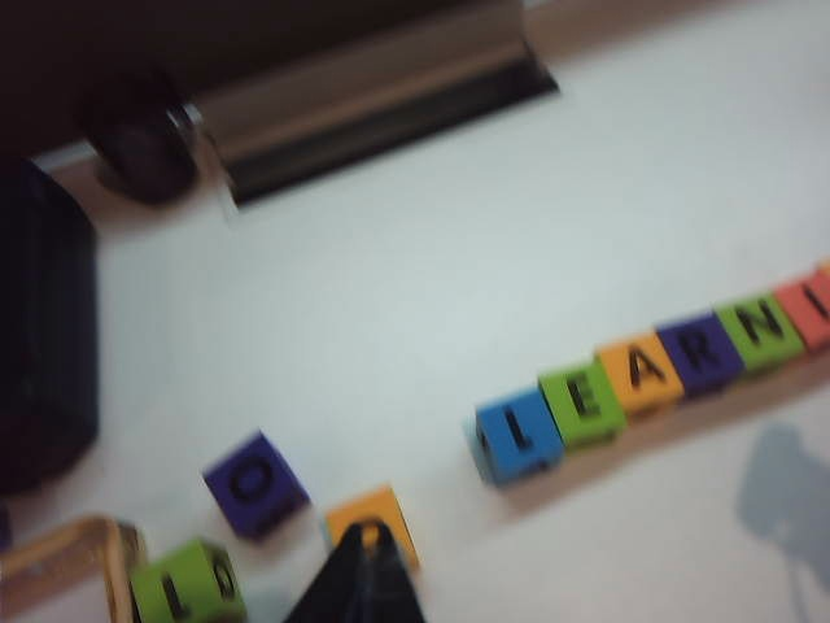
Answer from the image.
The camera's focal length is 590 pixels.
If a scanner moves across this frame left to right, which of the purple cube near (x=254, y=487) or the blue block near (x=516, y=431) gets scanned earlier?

the purple cube

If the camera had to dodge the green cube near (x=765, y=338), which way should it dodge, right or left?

left

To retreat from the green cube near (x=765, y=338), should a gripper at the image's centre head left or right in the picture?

left

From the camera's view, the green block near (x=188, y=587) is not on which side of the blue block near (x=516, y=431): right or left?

right

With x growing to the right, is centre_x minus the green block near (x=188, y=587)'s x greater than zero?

yes

